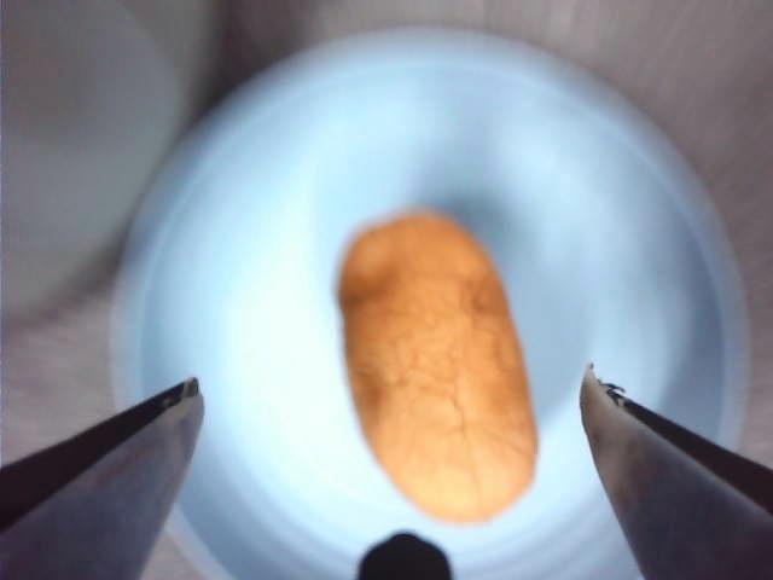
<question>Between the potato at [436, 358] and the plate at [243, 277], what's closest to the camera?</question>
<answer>The potato</answer>
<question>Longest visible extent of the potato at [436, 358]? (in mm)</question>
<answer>92 millimetres</answer>
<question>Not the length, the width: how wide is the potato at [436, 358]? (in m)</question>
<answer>0.051 metres</answer>
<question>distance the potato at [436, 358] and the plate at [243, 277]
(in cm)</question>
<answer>9.5 centimetres</answer>
